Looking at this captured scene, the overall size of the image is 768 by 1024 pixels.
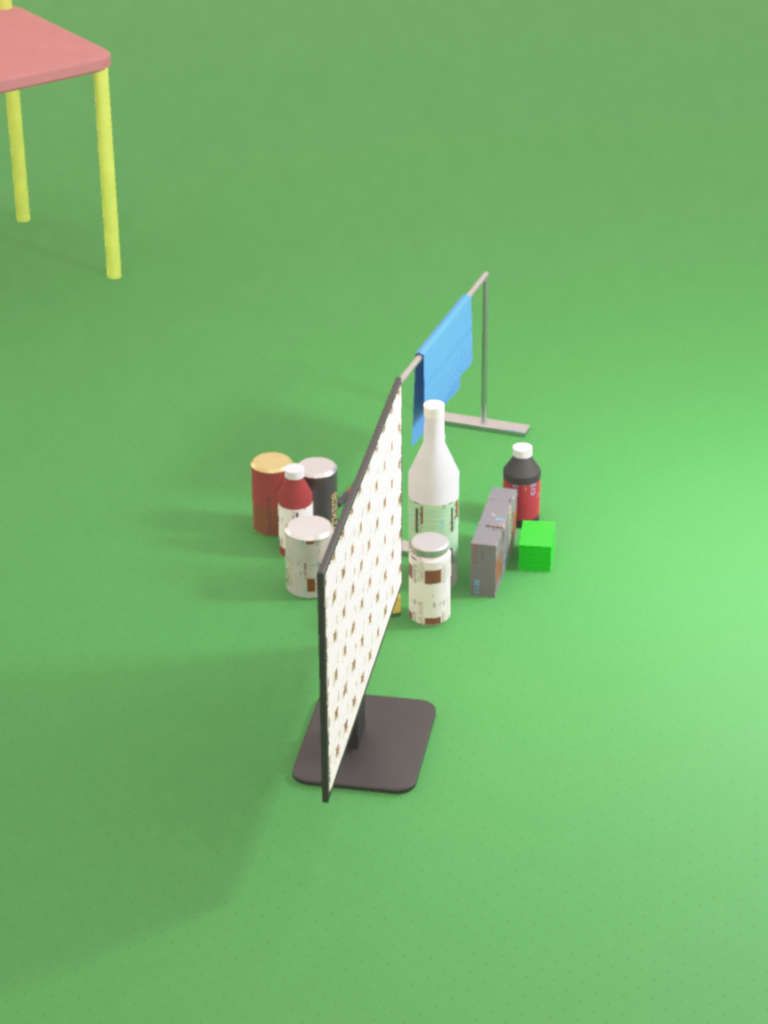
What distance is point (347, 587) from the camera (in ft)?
9.50

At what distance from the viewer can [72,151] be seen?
524.1cm

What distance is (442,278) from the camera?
4590 mm

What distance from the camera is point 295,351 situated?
4.29 metres

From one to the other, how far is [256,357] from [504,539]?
903 mm

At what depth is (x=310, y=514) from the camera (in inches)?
141.56

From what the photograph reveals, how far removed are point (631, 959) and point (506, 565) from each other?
0.95m

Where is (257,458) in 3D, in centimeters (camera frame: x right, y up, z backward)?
(-20.2, 8.5, -365.4)

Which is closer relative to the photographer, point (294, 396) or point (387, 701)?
point (387, 701)

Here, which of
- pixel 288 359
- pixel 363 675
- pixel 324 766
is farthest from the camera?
pixel 288 359

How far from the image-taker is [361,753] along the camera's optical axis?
3.13 meters

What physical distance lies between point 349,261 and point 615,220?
1.970 ft

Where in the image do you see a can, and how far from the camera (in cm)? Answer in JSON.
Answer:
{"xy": [305, 553], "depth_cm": 346.7}

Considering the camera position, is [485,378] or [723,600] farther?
[485,378]

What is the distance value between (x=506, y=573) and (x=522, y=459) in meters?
0.20

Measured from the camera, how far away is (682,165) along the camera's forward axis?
5141 millimetres

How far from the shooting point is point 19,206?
4.85 m

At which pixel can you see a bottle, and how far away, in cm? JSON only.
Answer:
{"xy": [524, 483], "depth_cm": 365.9}

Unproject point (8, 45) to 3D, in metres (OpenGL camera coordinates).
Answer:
(-0.726, 0.902, -4.434)
